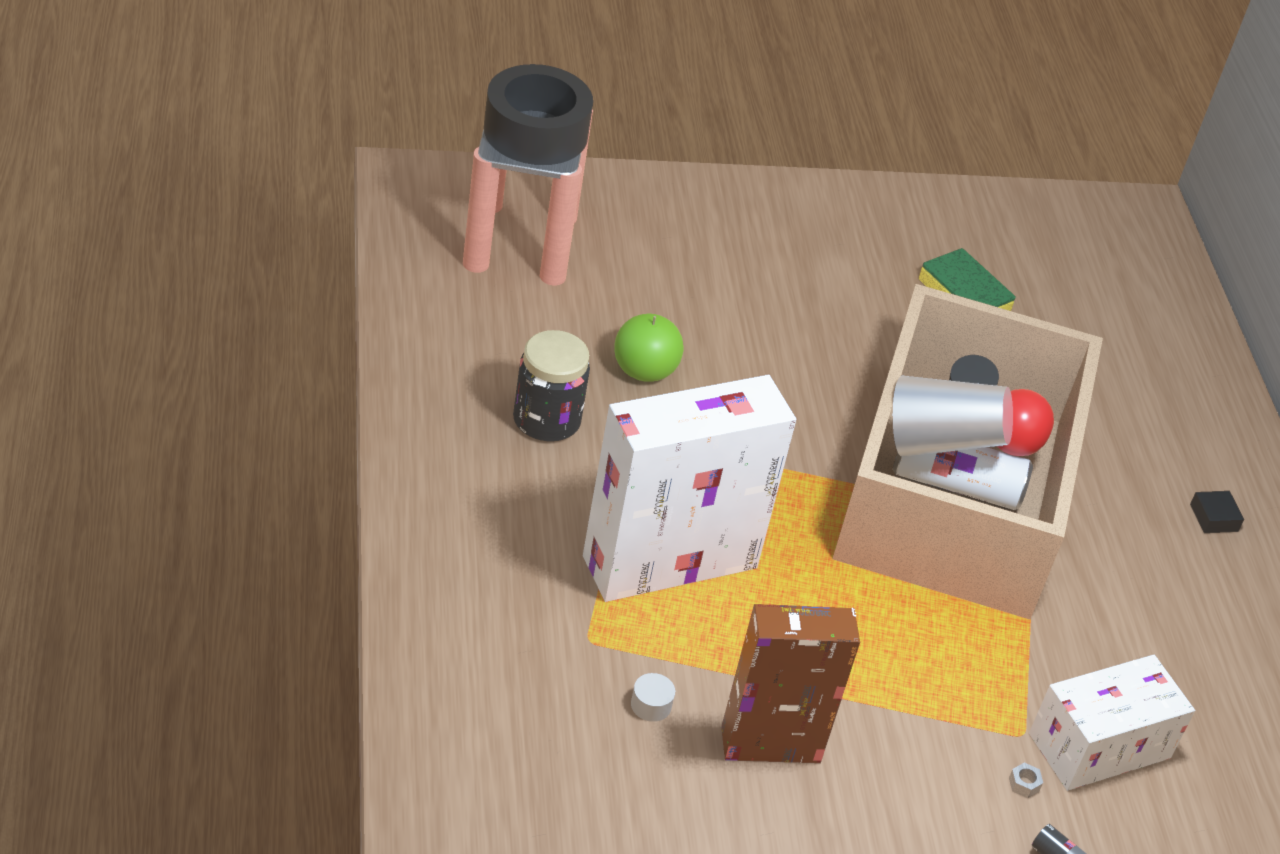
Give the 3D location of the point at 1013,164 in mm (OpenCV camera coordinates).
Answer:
(650, -457, 3710)

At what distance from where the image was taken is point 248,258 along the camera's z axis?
128.60 inches

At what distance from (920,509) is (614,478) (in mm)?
303

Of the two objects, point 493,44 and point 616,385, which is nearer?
point 616,385

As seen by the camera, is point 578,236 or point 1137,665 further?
point 578,236

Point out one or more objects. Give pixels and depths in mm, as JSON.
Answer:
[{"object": "box", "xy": [789, 683], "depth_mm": 1827}]

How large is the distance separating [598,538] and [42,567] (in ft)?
3.558

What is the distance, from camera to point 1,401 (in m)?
2.985

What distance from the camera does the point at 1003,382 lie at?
7.414 ft

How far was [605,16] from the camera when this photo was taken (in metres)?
3.861

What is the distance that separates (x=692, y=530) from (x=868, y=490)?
174 mm

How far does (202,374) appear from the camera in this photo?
3076 mm

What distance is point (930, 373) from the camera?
89.75 inches

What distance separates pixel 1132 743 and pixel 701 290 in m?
0.722

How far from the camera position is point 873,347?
2.325 metres

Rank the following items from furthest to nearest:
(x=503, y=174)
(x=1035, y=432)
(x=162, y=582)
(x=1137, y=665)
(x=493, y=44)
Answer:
(x=493, y=44) → (x=162, y=582) → (x=503, y=174) → (x=1035, y=432) → (x=1137, y=665)

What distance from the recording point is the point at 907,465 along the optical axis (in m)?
2.151

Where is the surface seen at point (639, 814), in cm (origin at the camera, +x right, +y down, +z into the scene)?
(0.0, 33.6, 184.8)
